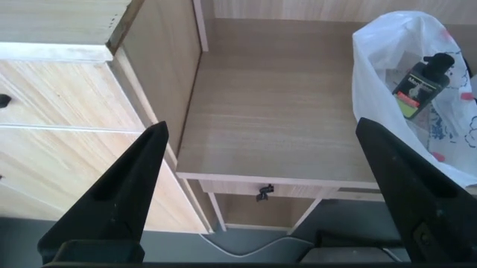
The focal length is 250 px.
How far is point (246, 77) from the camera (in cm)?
55.0
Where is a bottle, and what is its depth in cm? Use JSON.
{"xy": [426, 80], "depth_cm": 41.6}
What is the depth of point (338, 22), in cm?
65.6
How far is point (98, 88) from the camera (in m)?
0.271
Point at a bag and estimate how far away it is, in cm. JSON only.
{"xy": [405, 36], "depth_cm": 49.1}
